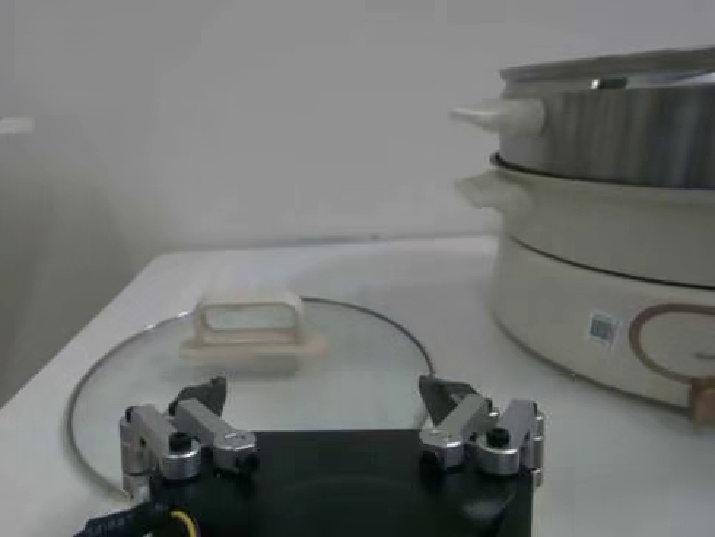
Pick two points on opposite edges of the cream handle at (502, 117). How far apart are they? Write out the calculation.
Physical size ≈ 7.1 cm
Edge pixels: (451, 117), (543, 117)
Size in the image = 543 - 451 = 92 px
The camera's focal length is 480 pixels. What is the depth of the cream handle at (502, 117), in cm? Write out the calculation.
Distance = focal length · physical size / size in the image = 480 · 7.1 / 92 = 37.0 cm
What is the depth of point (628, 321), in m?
0.305
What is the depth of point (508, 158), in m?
0.383
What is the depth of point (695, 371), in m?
0.288
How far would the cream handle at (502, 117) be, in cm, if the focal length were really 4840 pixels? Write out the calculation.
Distance = focal length · physical size / size in the image = 4840 · 7.1 / 92 = 373.5 cm
